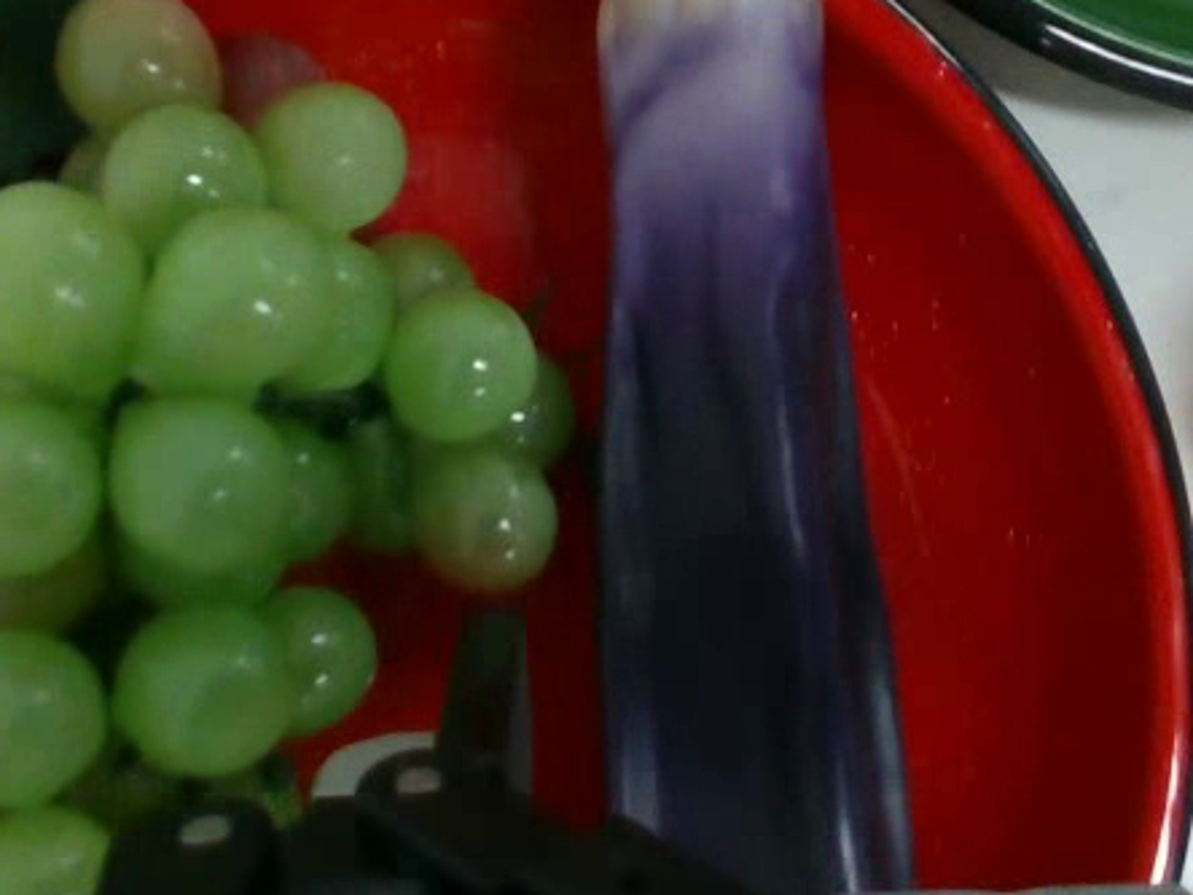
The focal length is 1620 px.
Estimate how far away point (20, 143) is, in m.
0.224
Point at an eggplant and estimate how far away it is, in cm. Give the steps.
Location: (745, 452)
Edge pixels: (608, 369), (848, 342)
Size in the image = sqrt((848 - 608)^2 + (369 - 342)^2) = 242 px
True size ≈ 3.3 cm
Depth = focal length * true size / size in the image = 1620 * 3.3 / 242 = 22.1 cm
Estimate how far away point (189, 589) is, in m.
0.195
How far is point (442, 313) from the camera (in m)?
0.217
